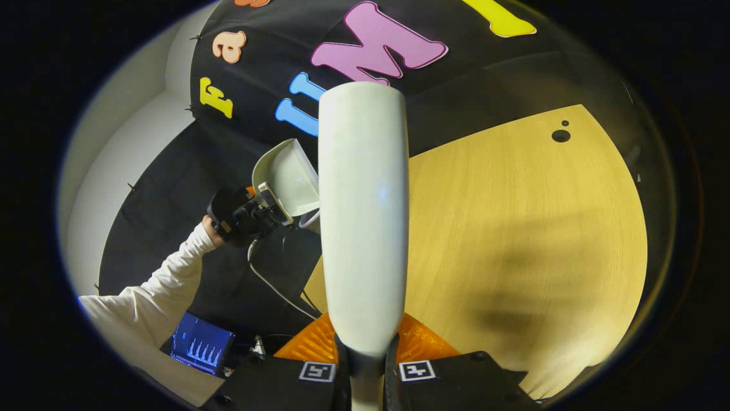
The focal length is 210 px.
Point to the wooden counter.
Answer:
(529, 240)

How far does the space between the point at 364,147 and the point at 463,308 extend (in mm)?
425

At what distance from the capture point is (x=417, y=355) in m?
0.070

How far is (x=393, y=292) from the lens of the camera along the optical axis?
8.0cm

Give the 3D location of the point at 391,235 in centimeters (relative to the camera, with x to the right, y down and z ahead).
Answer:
(1.0, 1.3, 7.8)

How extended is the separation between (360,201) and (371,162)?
0.054 ft

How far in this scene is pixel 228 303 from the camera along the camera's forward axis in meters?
1.046

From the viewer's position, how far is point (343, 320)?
80mm

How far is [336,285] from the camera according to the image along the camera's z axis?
0.080 metres

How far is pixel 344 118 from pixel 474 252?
443 millimetres

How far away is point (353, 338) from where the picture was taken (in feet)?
0.256

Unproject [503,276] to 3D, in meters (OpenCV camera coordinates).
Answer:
(0.272, 0.150, 0.318)

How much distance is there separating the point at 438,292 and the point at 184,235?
60.29 inches

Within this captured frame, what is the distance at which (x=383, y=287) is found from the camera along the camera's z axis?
0.255 feet

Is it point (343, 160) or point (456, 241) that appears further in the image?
point (456, 241)

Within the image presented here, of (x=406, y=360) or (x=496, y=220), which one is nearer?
(x=406, y=360)

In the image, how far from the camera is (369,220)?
0.075m

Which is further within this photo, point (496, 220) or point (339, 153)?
point (496, 220)

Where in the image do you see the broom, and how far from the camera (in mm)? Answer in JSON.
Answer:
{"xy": [364, 214], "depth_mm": 75}
